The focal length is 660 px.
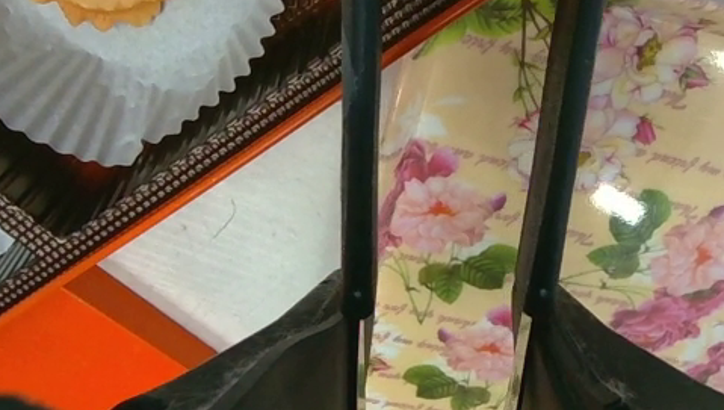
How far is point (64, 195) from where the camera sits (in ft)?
0.57

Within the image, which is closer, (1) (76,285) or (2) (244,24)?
(2) (244,24)

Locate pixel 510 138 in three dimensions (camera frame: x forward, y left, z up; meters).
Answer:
(0.196, -0.045, 0.020)

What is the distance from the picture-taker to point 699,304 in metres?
0.23

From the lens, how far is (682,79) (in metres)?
0.18

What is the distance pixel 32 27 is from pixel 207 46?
44 millimetres

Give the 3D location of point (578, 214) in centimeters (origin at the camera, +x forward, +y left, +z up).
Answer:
(20.8, -7.1, -0.3)

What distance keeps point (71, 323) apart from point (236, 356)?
0.590ft

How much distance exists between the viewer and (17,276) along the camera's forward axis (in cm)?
18.0

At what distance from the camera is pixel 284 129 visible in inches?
5.34

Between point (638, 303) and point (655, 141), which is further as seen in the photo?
point (638, 303)

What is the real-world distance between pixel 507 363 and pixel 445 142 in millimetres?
99

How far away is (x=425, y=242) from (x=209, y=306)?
0.275 feet

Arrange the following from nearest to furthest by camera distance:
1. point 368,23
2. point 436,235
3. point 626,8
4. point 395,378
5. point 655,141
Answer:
point 368,23, point 626,8, point 655,141, point 436,235, point 395,378

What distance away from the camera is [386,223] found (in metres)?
0.22

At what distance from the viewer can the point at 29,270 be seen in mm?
177

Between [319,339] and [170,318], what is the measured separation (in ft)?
0.54

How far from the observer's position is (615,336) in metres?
0.10

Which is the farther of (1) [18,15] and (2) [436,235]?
(2) [436,235]

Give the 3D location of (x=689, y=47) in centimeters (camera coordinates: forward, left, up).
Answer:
(17.6, -9.4, 4.5)

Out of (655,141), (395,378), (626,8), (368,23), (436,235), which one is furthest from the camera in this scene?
(395,378)

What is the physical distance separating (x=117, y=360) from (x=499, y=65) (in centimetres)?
18.1

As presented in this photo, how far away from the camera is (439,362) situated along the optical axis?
0.25 meters
